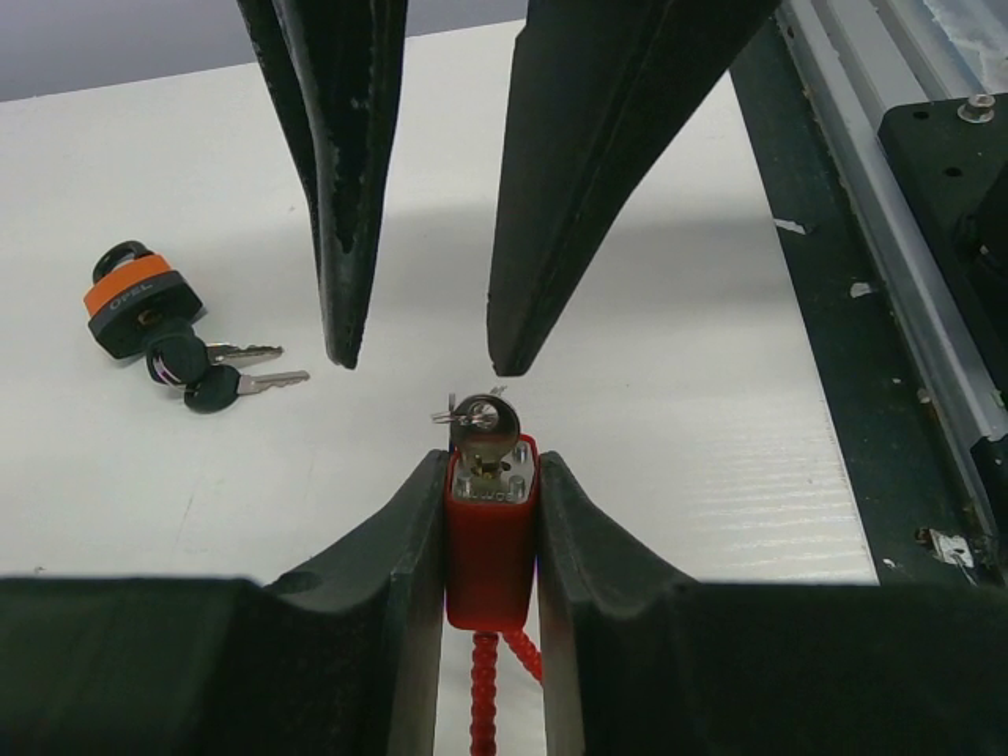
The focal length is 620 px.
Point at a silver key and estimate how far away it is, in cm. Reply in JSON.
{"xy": [249, 385], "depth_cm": 26.2}
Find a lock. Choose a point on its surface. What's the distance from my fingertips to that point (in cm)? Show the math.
Where the fingertips would meet: at (492, 463), depth ≈ 14.9 cm
Lock: at (137, 292), depth ≈ 27.6 cm
Forward = object depth − fingertip depth = 27.6 − 14.9 = 12.7 cm
Right of the fingertips ≈ -16.4 cm
Down from the fingertips ≈ -6.1 cm
Total distance = √(forward² + right² + down²) = √(12.7² + (-16.4)² + (-6.1)²) = 21.6 cm
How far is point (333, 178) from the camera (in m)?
0.081
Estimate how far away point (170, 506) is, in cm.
23.7
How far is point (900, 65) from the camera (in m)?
0.307
